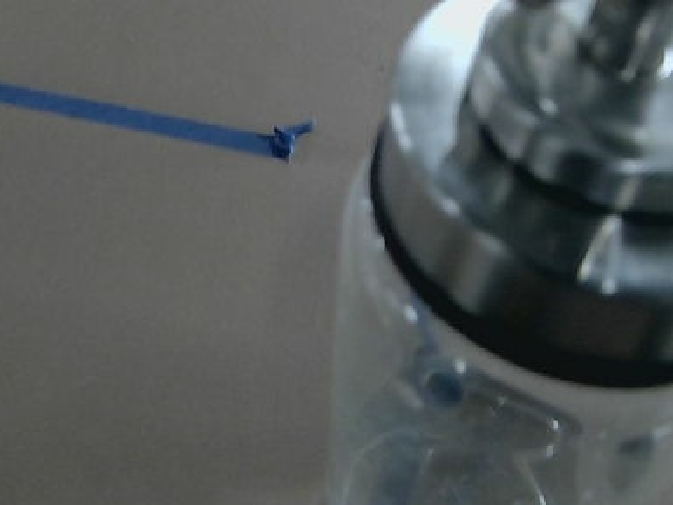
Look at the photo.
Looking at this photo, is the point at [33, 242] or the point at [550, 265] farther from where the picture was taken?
the point at [33, 242]
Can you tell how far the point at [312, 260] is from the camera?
27.1 cm
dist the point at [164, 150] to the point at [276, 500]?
13.3 cm
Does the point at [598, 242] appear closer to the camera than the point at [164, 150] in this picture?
yep
